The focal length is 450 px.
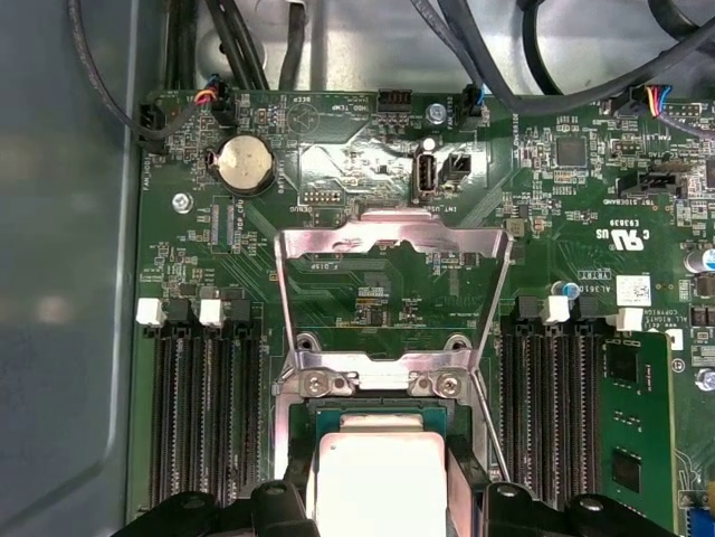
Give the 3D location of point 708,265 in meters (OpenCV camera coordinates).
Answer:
(0.128, -0.003, 0.159)

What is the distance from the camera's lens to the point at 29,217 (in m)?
0.112

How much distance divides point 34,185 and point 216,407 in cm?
8.9

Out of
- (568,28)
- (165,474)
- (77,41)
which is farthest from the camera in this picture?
(568,28)

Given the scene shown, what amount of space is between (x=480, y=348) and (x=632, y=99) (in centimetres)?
10.6

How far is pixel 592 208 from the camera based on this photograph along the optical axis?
16.6cm

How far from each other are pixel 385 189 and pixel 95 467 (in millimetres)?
135

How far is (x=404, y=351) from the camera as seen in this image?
0.526 feet

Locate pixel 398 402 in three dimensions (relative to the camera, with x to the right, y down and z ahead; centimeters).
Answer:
(1.5, 4.5, 15.4)

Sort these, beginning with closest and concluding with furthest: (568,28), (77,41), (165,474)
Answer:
(77,41)
(165,474)
(568,28)

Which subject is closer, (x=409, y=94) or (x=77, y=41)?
(x=77, y=41)

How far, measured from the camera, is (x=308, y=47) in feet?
0.605

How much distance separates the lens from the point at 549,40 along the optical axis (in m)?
0.186

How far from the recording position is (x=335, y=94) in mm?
168

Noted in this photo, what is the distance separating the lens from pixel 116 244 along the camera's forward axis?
15.4cm

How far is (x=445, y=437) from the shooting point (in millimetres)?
149

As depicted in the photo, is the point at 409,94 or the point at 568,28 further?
the point at 568,28

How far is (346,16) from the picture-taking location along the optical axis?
18.5 centimetres

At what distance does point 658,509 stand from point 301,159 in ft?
0.532

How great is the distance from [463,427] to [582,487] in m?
0.046

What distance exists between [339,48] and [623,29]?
4.78 inches

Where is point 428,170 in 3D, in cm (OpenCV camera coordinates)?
(2.5, -3.5, 15.4)
